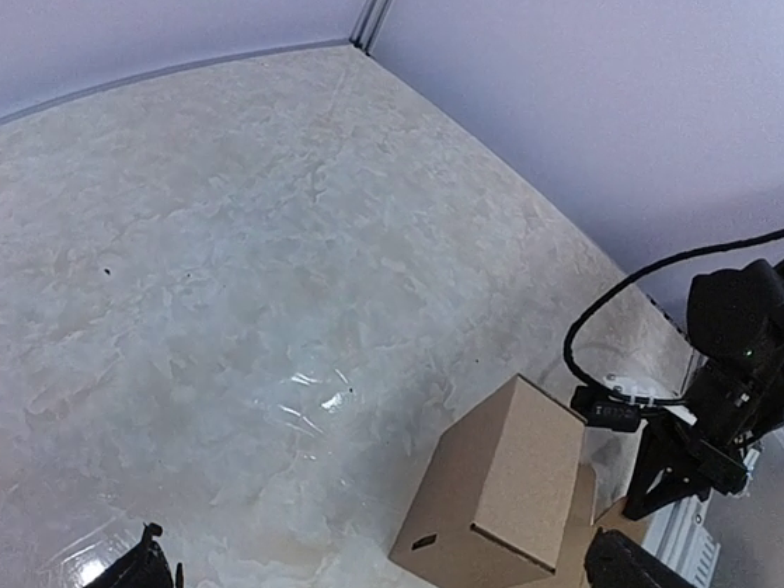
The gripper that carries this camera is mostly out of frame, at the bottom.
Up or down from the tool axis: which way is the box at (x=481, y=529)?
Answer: It's down.
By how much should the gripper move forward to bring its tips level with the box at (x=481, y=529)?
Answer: Looks like 0.101 m.
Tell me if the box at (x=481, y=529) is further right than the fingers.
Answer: Yes
